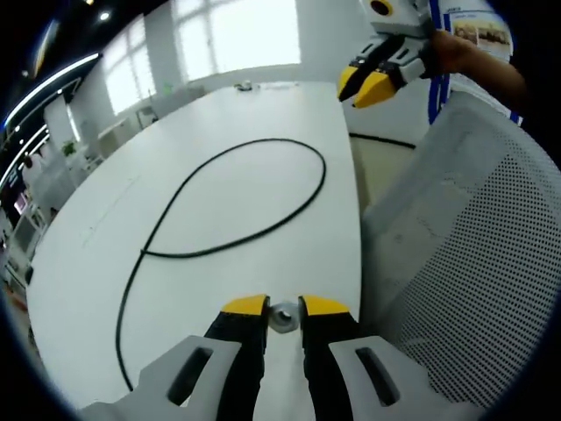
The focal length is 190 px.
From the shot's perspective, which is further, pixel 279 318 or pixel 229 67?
pixel 229 67

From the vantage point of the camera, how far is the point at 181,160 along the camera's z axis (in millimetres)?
436

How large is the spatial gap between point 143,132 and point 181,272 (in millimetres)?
1049

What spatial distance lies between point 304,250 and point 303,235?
25 millimetres

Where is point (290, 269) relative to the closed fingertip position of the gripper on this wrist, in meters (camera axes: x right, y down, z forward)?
(0.005, 0.011, 0.103)

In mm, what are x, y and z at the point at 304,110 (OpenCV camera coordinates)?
(87, -419, 669)

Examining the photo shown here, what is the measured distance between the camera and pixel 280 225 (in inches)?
10.53

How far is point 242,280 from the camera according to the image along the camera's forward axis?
8.31 inches

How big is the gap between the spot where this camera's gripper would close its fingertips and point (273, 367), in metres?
0.100

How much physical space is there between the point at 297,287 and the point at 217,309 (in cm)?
9.7

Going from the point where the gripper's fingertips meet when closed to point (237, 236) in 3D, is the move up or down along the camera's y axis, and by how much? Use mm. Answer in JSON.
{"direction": "up", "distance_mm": 25}

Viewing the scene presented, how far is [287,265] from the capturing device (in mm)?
223

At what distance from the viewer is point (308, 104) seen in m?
0.742

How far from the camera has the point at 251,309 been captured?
86 millimetres

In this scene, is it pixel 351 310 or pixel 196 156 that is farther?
pixel 196 156

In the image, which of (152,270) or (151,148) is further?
(151,148)

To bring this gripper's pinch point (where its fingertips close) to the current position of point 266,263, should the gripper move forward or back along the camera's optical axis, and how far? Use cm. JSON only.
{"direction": "forward", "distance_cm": 11.1}

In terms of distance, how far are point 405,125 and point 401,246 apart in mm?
2428

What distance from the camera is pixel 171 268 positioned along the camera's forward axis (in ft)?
0.723

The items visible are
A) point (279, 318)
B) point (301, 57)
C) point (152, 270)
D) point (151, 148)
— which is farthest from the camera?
point (301, 57)

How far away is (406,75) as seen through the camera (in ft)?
0.370

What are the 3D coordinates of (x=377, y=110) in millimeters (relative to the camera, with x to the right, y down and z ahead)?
(1141, -1248, 1787)

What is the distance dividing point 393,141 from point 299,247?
2474mm

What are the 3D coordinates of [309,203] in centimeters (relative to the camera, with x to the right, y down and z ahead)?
(4.3, -1.6, 29.6)

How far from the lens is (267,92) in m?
1.034

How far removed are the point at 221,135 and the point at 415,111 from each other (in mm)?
2378

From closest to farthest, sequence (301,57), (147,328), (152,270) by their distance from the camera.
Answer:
(147,328), (152,270), (301,57)
